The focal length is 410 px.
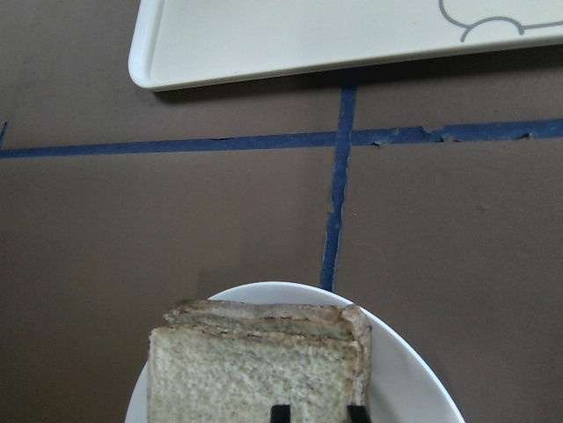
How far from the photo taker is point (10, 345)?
0.368 m

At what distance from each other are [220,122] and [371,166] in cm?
12.6

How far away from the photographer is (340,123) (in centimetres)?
26.0

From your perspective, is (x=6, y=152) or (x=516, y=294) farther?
(x=6, y=152)

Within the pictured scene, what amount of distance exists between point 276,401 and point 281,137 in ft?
0.545

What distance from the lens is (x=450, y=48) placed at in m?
0.226

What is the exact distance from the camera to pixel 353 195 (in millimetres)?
246

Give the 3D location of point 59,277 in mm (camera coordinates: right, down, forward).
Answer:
(-196, 59, 357)

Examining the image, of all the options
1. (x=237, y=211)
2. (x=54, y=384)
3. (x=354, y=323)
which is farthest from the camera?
(x=54, y=384)

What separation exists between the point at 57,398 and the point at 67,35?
36.1cm

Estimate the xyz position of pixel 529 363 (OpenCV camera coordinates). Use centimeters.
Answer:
(11.4, 7.1, 18.8)

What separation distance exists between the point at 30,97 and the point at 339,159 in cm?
37.8

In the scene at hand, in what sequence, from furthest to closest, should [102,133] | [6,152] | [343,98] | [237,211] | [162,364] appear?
[6,152] → [102,133] → [237,211] → [343,98] → [162,364]

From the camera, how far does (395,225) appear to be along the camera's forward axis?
0.230 m

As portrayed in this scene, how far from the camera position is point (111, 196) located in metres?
0.348

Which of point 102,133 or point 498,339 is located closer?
point 498,339

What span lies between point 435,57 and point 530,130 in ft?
0.226

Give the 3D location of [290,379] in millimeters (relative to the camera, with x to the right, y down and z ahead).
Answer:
(4, 78, 187)

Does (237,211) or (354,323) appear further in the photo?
(237,211)

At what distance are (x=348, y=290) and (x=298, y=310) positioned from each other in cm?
4.7

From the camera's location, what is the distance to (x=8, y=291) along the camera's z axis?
0.388 metres

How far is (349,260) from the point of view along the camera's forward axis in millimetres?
238

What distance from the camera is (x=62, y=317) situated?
1.129ft
